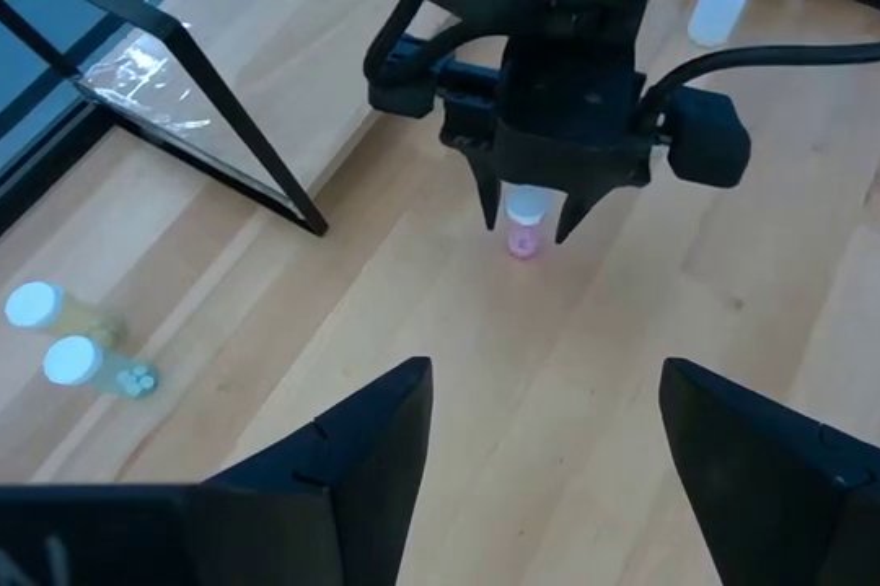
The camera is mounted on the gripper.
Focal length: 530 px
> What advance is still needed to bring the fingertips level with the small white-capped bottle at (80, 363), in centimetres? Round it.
~15 cm
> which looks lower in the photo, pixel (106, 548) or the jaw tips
pixel (106, 548)
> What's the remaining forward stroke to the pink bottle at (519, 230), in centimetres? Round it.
~23 cm
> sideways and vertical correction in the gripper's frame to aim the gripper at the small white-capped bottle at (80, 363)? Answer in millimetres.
left: 234 mm, down: 74 mm
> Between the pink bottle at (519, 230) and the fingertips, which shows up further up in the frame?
the pink bottle at (519, 230)
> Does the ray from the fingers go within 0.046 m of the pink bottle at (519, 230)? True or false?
true
